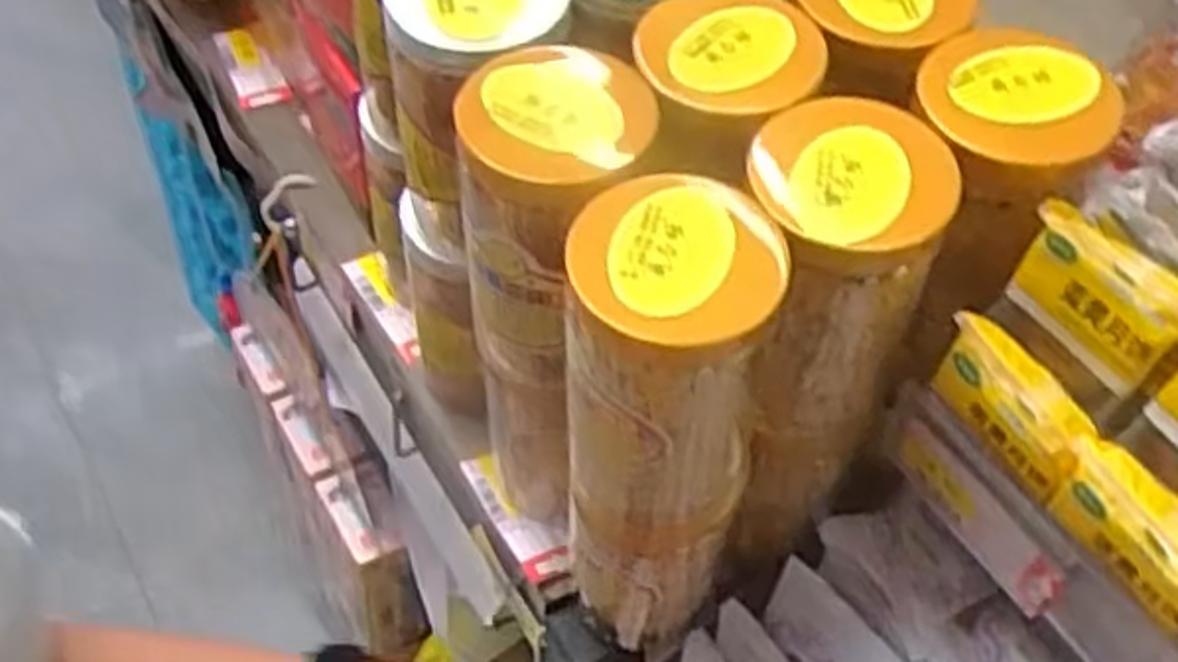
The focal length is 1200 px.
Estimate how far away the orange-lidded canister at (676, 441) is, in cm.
55.2
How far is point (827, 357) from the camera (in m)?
0.538
